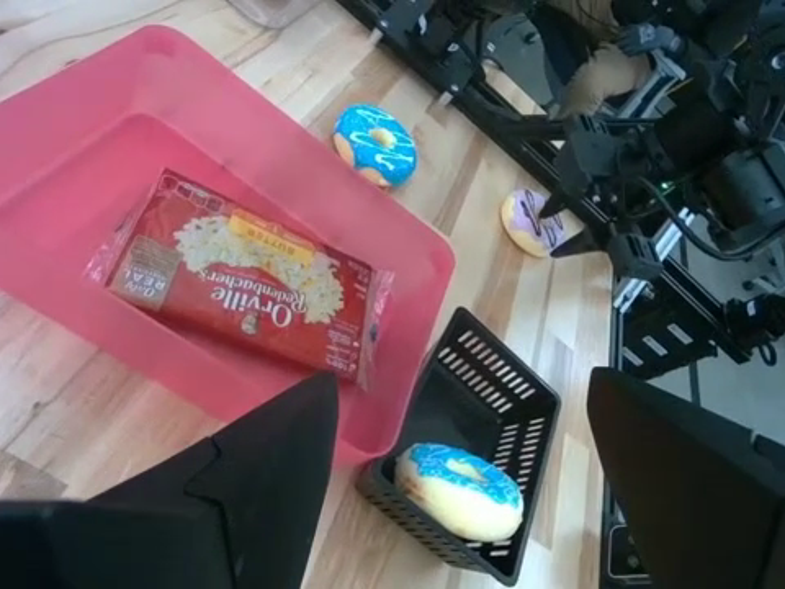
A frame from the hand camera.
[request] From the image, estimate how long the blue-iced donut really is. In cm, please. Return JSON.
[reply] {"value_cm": 8.1}
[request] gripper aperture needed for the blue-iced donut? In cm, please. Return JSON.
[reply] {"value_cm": 4.7}
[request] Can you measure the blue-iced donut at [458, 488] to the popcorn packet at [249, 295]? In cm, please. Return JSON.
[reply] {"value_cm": 17.5}
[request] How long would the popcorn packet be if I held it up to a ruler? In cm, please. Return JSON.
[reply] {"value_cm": 17.6}
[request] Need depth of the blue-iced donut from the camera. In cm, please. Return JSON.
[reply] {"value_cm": 30.7}
